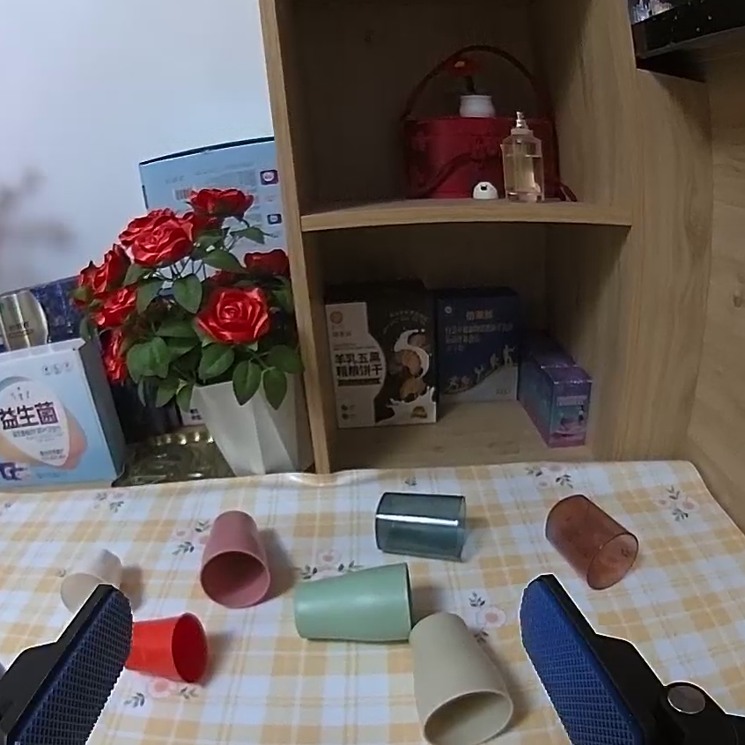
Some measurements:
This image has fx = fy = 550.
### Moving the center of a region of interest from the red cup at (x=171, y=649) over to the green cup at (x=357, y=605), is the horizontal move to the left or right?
right

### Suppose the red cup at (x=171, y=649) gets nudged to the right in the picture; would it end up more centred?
yes

